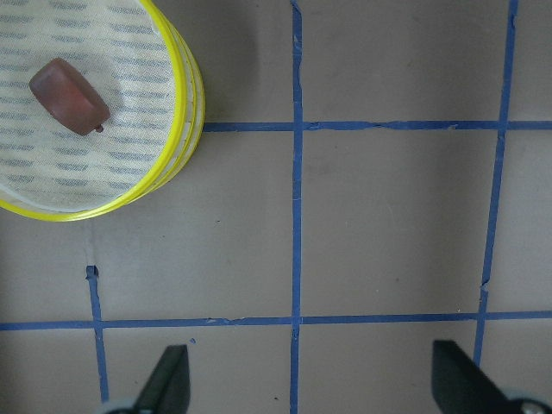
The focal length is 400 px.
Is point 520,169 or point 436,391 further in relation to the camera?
point 520,169

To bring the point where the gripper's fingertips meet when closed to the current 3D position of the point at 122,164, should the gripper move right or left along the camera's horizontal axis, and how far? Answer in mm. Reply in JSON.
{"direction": "left", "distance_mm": 155}

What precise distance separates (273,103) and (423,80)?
16.8cm

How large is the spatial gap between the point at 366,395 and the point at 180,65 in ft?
1.506

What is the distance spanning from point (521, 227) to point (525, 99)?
0.151 meters

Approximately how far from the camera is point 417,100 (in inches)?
17.74

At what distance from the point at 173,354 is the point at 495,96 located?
45.8 centimetres

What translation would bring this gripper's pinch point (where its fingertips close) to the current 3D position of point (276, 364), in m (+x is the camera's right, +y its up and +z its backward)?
(-0.014, -0.144, -0.354)

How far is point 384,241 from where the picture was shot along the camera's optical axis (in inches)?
19.12

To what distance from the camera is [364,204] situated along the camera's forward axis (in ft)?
1.557

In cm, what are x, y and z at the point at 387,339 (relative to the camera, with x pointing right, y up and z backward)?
(14.0, -16.9, -51.3)

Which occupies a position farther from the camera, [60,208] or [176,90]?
[60,208]

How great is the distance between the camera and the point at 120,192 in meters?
0.375

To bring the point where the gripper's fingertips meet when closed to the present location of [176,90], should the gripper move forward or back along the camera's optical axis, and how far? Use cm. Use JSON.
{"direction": "forward", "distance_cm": 16.4}

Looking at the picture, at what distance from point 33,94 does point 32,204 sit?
0.099 metres

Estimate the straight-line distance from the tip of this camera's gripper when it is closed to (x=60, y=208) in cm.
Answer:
30.1

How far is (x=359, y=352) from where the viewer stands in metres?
0.515

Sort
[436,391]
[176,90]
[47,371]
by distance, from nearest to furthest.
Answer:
1. [436,391]
2. [176,90]
3. [47,371]

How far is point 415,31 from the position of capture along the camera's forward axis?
435mm

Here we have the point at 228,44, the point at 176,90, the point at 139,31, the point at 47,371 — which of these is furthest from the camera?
the point at 47,371

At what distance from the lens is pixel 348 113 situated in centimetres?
45.2

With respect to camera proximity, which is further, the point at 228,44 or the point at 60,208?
the point at 228,44

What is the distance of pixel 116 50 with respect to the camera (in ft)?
1.154

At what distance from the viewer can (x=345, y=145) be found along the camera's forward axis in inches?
18.08

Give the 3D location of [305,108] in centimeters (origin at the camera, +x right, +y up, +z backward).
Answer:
(3.1, 11.1, -44.9)

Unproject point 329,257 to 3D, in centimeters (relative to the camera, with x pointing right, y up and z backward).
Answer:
(6.3, -6.1, -48.7)

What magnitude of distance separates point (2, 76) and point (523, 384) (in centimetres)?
69.6
